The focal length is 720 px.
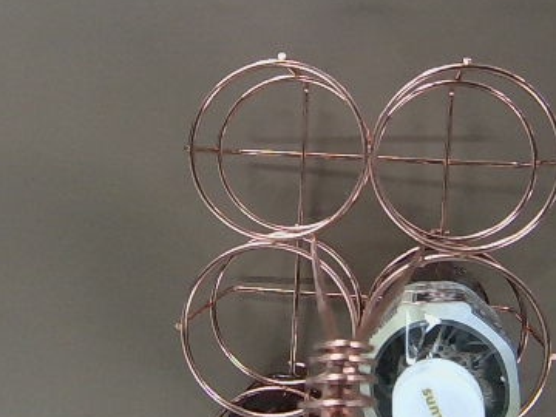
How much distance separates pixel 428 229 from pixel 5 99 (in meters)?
0.292

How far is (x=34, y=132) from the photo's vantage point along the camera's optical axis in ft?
1.567

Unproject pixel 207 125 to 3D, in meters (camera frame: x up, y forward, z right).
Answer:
(0.054, 0.469, -0.046)

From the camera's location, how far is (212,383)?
1.541ft

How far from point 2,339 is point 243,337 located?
16.3cm

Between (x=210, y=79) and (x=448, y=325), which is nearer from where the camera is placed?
(x=448, y=325)

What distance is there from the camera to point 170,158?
0.471 meters

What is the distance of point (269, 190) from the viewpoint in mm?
465

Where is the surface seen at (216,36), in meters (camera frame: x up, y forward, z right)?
(0.113, 0.467, -0.040)

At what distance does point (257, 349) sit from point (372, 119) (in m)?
0.166

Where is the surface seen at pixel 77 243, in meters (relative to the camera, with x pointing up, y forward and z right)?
(-0.023, 0.476, -0.133)

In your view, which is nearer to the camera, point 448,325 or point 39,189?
point 448,325

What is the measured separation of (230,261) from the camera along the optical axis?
46.8cm

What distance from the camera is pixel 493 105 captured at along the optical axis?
17.82 inches

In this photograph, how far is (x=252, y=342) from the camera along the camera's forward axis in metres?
0.467

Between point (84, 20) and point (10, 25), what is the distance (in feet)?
0.168

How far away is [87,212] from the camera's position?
0.475m

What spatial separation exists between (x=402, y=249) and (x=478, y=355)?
0.187 m

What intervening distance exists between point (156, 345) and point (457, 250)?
7.96 inches

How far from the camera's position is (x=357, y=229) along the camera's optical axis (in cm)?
46.1
